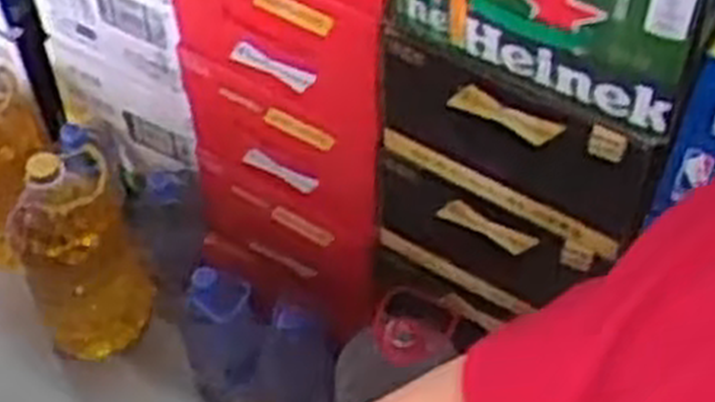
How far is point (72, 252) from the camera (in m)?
1.488
